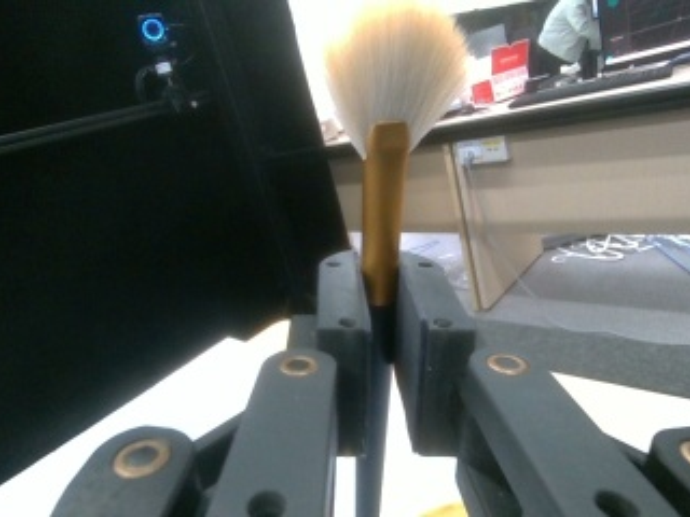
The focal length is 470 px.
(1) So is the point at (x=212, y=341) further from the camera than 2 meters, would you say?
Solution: No.
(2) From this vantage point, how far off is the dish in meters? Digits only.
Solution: Not found.
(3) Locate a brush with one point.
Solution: (x=393, y=130)
